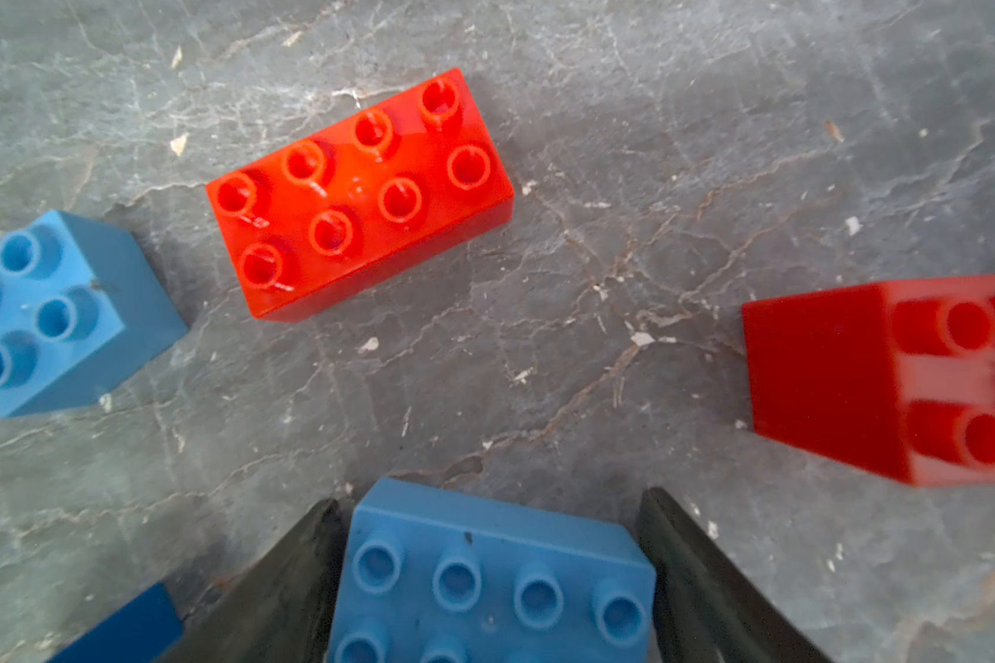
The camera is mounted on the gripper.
how far is the hand from the light-blue lego brick at pixel (479, 583) at the finger tips about 2 cm
